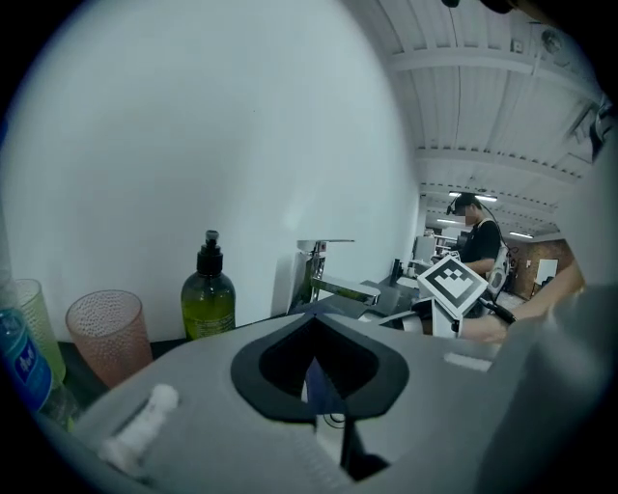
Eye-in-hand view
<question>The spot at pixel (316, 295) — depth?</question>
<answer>Approx. 0.258m</answer>
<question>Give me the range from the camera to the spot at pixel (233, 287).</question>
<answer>Approx. 0.147m</answer>
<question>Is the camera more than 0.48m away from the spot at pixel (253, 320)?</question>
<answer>No</answer>
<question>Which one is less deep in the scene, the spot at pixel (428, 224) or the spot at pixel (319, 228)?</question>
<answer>The spot at pixel (319, 228)</answer>
